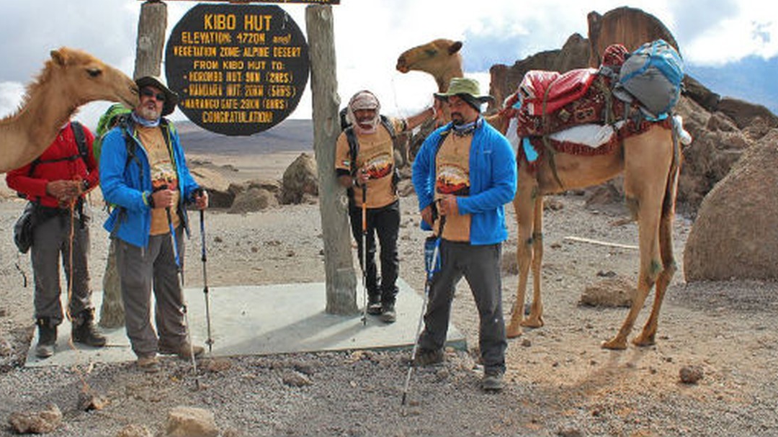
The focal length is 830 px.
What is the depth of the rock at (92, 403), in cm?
562.9
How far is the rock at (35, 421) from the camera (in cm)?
525.0
